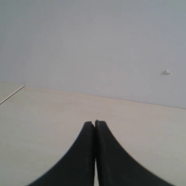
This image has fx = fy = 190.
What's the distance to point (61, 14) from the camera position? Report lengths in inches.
23.2 inches from the camera.
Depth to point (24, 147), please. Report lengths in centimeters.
44.6 centimeters from the camera.
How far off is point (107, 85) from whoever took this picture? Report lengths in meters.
The camera is 0.692 meters from point (107, 85).
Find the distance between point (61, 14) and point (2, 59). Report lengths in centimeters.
My estimate is 28.8 centimeters.
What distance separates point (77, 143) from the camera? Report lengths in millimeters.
Depth: 89 millimeters.
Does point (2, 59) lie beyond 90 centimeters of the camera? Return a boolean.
False
